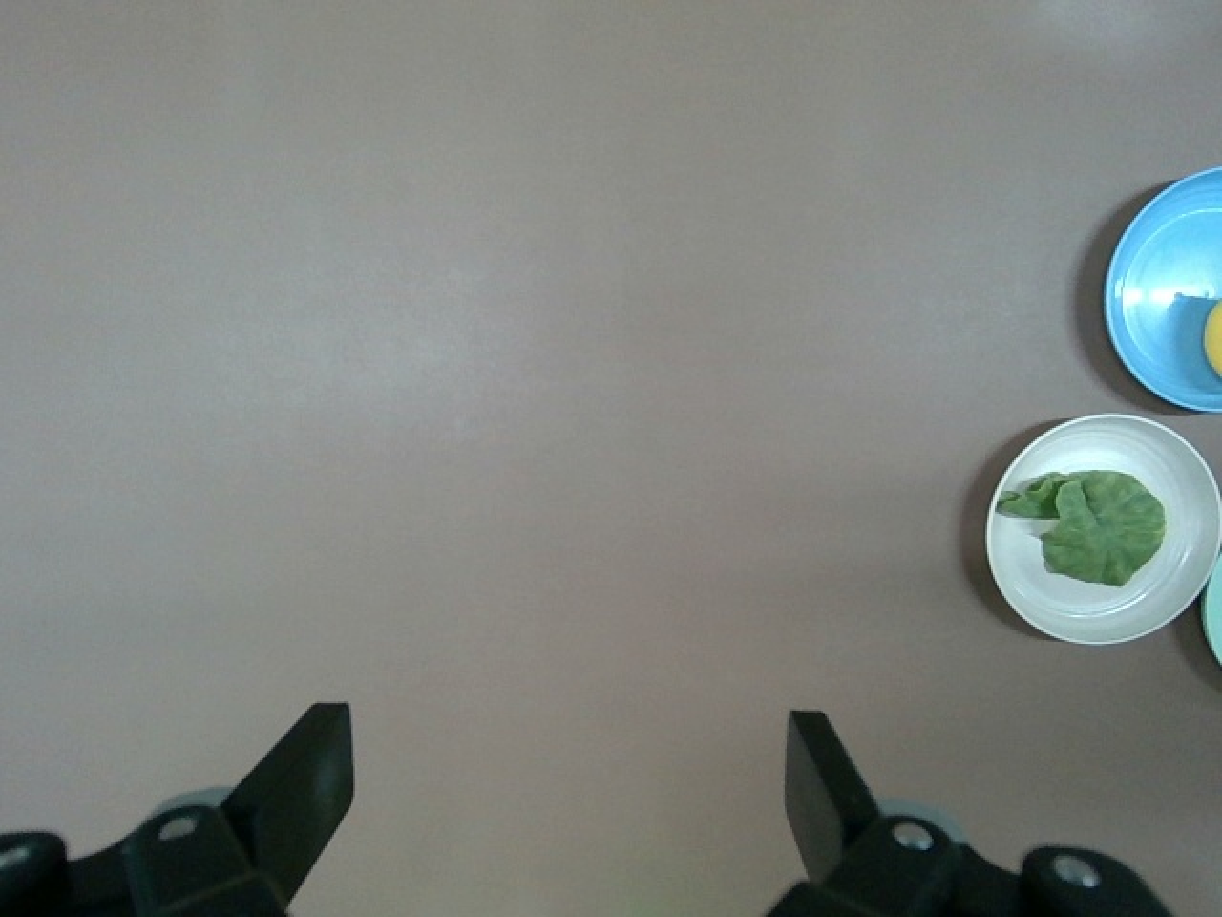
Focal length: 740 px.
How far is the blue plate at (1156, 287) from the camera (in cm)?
60.1
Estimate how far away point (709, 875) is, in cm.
68.5
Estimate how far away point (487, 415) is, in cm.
65.0
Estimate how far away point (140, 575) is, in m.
0.670
